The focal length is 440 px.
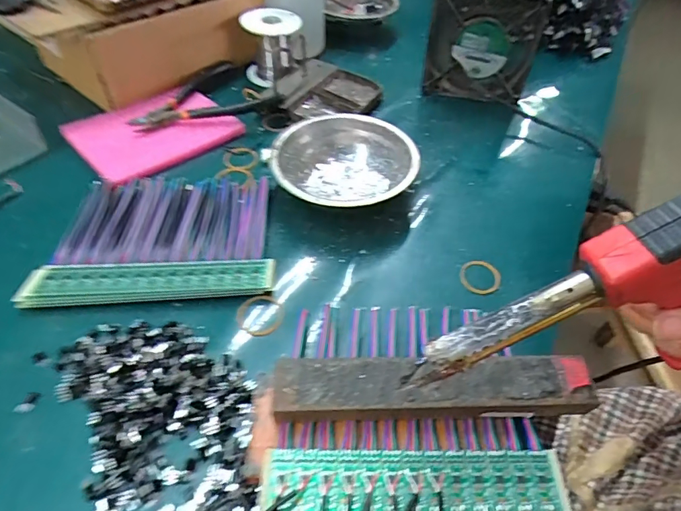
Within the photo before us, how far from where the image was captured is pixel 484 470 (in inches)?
9.53

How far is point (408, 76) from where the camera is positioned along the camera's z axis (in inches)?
22.75

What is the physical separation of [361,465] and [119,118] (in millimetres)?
424

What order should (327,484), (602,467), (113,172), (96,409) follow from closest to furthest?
1. (327,484)
2. (96,409)
3. (602,467)
4. (113,172)

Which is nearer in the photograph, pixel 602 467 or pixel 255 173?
pixel 602 467

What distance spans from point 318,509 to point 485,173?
1.101ft

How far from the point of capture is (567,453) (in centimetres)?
34.1

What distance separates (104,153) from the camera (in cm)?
44.5

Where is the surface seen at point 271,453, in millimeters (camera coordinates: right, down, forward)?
(-37, 110, 250)

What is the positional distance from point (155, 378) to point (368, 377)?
0.442ft

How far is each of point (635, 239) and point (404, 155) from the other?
0.815ft

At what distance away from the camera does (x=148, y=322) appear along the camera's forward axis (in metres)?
0.326

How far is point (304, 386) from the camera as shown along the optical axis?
0.838 feet

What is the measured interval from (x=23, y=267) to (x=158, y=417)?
0.179 m

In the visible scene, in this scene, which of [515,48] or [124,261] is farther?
[515,48]

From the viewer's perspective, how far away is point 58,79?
0.542 metres

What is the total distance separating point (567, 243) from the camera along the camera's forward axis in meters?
0.377

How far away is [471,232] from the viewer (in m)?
0.384

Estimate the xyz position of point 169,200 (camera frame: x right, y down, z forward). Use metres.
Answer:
(-0.148, -0.048, 0.400)

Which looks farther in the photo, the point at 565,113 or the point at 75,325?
the point at 565,113

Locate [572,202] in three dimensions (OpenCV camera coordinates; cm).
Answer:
(22.4, -5.2, 40.9)

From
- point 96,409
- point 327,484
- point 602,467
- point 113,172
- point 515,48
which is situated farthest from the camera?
point 515,48

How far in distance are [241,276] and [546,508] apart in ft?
0.808
